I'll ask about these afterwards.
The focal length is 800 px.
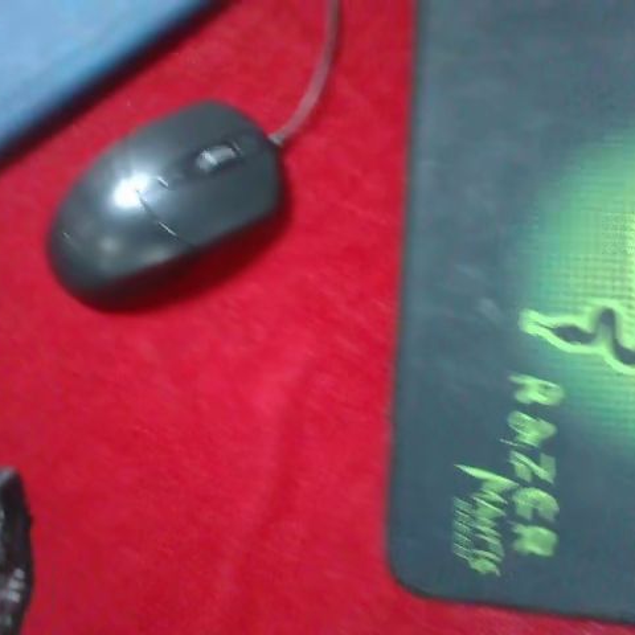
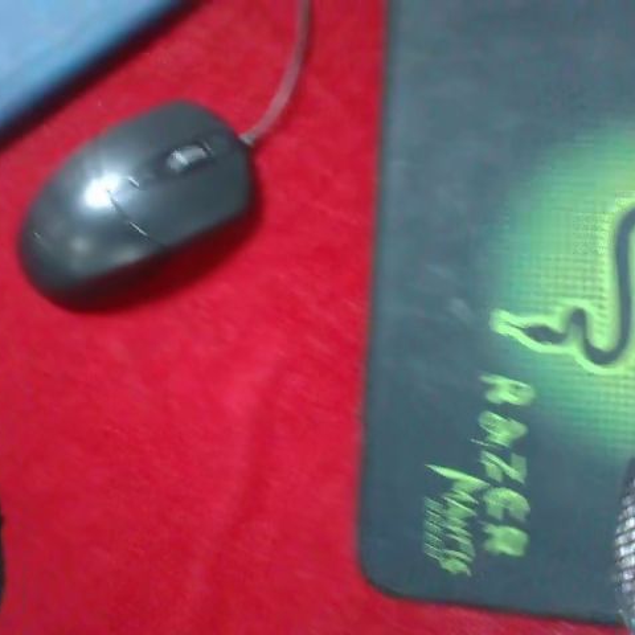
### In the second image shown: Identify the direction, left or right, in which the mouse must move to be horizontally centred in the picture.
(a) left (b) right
b

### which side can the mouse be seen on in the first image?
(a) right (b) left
b

